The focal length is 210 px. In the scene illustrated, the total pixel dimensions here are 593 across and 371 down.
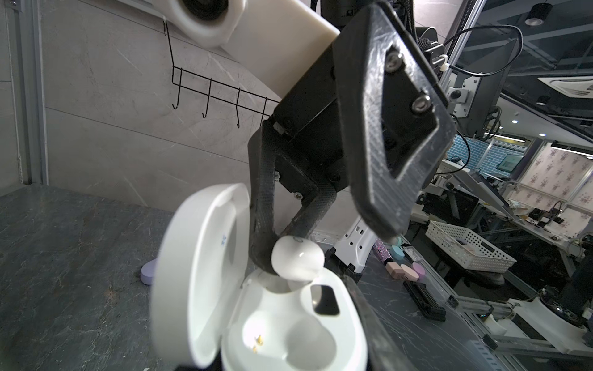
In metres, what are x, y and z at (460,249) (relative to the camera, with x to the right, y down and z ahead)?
(0.806, 0.338, 1.013)

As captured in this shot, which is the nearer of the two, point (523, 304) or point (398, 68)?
point (398, 68)

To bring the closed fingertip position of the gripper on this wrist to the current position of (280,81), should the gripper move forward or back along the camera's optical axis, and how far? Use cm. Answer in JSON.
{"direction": "forward", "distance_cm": 2.8}

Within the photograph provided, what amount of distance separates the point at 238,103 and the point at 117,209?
16.45 inches

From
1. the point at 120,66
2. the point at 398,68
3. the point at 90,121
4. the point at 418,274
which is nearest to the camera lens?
the point at 398,68

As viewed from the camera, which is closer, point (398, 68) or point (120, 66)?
point (398, 68)

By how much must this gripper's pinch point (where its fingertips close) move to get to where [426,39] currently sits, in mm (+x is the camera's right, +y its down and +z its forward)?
(124, -171, 102)

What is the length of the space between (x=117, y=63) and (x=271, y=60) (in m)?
0.632

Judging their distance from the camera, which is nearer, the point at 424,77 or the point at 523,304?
the point at 424,77

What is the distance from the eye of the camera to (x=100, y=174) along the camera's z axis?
609 millimetres

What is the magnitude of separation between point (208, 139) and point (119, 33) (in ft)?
0.981

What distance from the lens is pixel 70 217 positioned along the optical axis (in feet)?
1.580

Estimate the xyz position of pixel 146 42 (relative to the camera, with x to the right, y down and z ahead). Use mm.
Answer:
(-371, -306, 512)

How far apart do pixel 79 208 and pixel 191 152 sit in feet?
0.933

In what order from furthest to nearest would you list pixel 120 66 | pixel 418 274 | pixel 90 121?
pixel 418 274 > pixel 90 121 > pixel 120 66

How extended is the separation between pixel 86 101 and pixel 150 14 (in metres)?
0.273

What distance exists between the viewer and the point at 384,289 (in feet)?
2.008

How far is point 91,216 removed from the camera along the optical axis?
504 millimetres

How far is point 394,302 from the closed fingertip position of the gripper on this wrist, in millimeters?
623

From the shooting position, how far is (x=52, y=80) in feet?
1.687

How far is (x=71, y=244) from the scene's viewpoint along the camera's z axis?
1.395 feet

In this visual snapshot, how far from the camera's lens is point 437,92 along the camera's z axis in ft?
0.332

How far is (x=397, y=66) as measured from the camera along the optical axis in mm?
87

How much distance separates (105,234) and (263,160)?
564mm

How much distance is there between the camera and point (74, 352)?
289mm

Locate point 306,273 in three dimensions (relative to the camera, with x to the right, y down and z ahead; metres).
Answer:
(0.004, 0.034, 0.078)

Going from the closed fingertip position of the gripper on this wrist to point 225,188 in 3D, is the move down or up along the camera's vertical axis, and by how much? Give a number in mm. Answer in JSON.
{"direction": "up", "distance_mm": 47}
